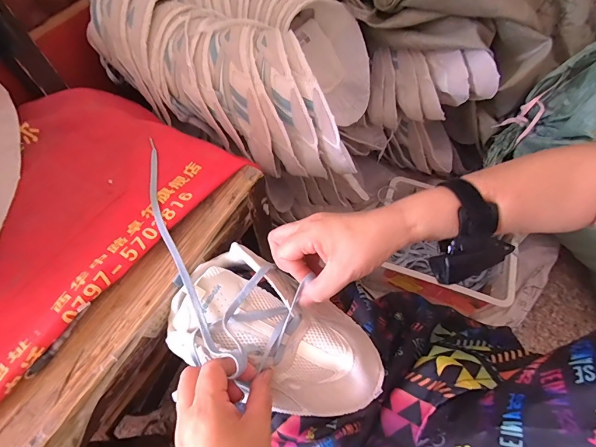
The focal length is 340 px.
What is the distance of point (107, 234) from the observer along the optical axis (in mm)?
403

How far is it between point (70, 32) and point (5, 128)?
28.6 centimetres

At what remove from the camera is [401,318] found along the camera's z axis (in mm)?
390

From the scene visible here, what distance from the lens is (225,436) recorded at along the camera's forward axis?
9.89 inches

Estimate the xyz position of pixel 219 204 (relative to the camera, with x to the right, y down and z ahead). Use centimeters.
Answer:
(-9.9, -2.4, 42.9)

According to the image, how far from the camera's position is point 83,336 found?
13.84 inches

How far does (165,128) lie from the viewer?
1.623ft

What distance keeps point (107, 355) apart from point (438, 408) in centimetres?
31.3

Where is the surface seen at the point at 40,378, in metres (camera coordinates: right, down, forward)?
(-0.253, 0.152, 0.333)

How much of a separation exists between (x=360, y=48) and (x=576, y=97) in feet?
1.435

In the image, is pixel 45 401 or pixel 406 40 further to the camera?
pixel 406 40

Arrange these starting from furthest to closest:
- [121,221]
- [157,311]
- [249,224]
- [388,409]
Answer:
[249,224] → [121,221] → [157,311] → [388,409]

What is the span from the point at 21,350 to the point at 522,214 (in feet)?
1.628

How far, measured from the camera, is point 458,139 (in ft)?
3.210

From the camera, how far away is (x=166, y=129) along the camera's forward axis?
0.491 meters

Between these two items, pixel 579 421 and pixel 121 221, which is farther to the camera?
pixel 121 221

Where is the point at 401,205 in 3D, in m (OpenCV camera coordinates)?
(0.097, -0.017, 0.317)

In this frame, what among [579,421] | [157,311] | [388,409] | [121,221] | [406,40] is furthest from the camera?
[406,40]

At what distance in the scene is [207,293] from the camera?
347 mm

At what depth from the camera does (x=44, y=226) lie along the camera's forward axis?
40.7 centimetres

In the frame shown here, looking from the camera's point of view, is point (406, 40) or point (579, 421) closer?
point (579, 421)

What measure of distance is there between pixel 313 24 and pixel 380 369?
23.95 inches

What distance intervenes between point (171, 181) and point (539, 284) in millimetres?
907
